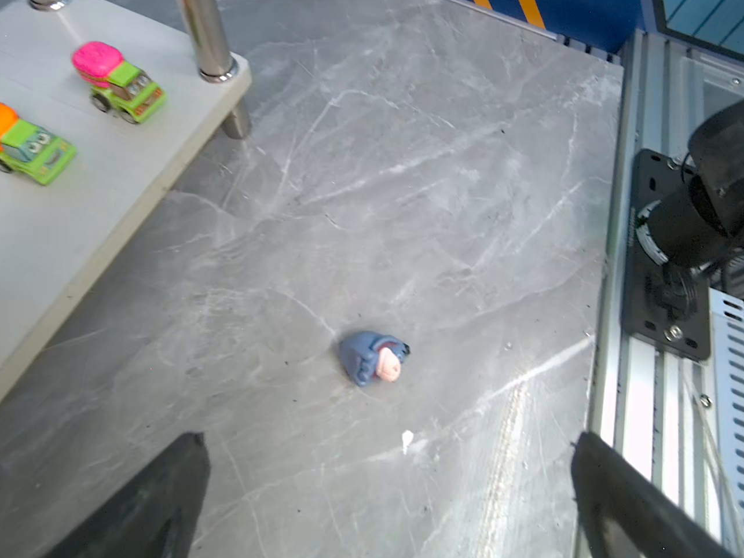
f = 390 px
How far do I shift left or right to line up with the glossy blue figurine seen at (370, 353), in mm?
14 mm to the left
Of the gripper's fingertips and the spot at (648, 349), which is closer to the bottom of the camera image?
the gripper's fingertips
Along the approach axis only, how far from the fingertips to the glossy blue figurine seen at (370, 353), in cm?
13.9 cm
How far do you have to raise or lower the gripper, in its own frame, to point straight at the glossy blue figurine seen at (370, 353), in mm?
100 mm down
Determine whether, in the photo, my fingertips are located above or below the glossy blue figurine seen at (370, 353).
below
